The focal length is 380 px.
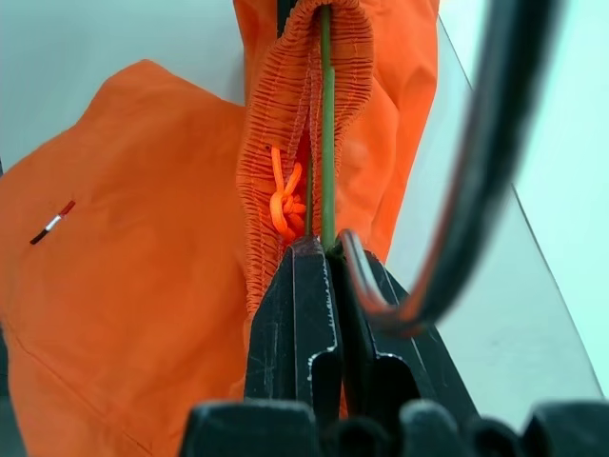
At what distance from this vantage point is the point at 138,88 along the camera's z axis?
0.905ft

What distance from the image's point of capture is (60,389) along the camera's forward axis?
20.6cm

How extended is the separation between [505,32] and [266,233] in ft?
0.267

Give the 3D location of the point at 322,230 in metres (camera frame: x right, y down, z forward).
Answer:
(0.006, 0.001, 0.094)

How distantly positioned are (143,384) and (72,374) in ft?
0.132

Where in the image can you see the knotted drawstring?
(283,205)

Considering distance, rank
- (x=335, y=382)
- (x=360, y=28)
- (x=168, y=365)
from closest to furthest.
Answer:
1. (x=335, y=382)
2. (x=360, y=28)
3. (x=168, y=365)

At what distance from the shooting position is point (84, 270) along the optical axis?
23.0 cm

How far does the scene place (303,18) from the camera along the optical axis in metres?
0.114

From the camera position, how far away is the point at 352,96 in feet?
0.386

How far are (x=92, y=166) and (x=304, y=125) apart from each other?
18.7 centimetres

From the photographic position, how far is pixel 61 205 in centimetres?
23.8

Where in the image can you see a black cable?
[485, 171]

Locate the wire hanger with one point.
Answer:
[325, 143]

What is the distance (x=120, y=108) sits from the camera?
26.8 cm

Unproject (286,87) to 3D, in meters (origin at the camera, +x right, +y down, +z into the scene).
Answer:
(-0.004, -0.046, 0.123)

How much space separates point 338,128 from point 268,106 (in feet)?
0.083

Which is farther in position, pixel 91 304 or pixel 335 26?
pixel 91 304

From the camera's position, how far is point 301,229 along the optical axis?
117 mm
